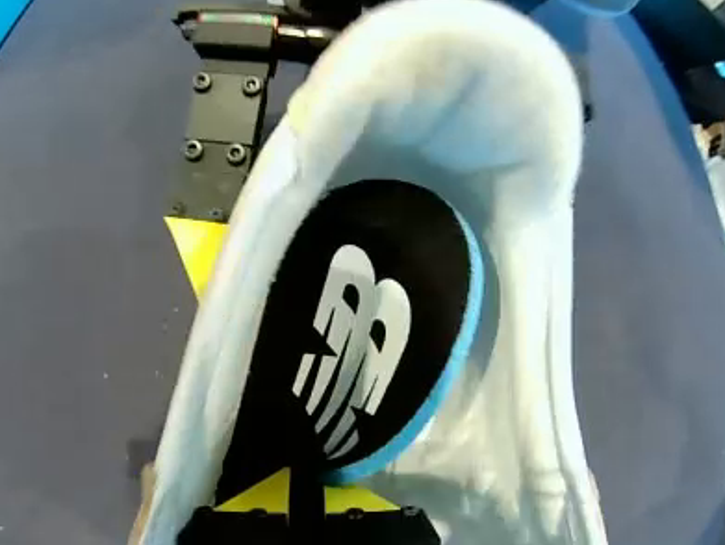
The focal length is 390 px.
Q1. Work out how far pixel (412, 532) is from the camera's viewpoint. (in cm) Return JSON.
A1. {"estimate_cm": 7.3}

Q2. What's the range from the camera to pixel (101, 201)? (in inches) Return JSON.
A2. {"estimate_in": 6.1}

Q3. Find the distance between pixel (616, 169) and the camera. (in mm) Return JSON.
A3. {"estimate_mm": 228}

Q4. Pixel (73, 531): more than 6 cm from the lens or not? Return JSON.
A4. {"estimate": true}

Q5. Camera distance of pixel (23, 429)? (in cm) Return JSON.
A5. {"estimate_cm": 11.8}

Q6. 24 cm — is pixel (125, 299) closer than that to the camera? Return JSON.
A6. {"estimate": true}

